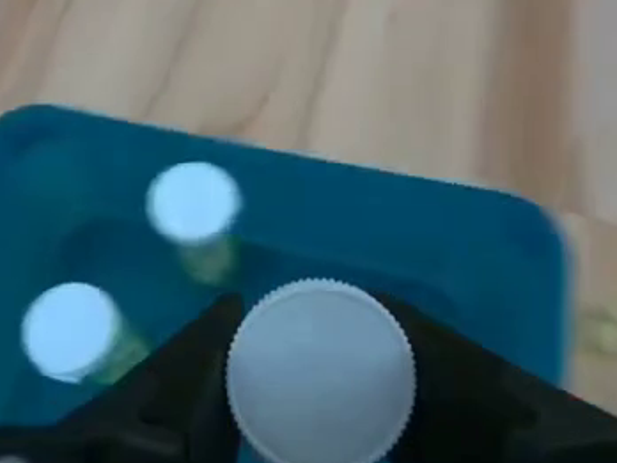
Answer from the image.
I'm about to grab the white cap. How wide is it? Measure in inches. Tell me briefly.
Looks like 1.0 inches.
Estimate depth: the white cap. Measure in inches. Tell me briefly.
The depth is 3.2 inches.
